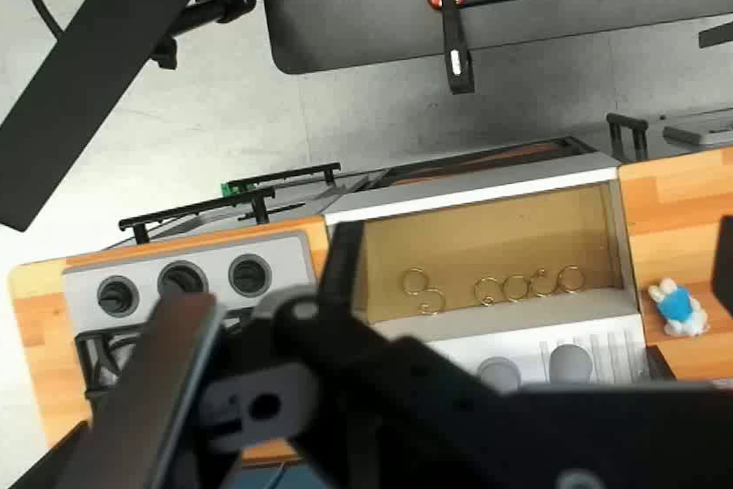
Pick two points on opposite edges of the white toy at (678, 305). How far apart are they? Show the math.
True size ≈ 6.5 cm
Endpoints: (667, 278), (691, 335)
Size in the image = √((691 − 667)² + (335 − 278)²) = 62 px
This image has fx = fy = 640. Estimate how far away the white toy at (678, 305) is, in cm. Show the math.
Depth = focal length × true size / size in the image = 640 × 6.5 / 62 = 67.1 cm
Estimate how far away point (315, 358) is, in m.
0.10
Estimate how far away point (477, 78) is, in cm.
128.3
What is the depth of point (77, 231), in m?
1.43
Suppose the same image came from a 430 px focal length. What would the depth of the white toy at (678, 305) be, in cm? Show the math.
Depth = focal length × true size / size in the image = 430 × 6.5 / 62 = 45.1 cm
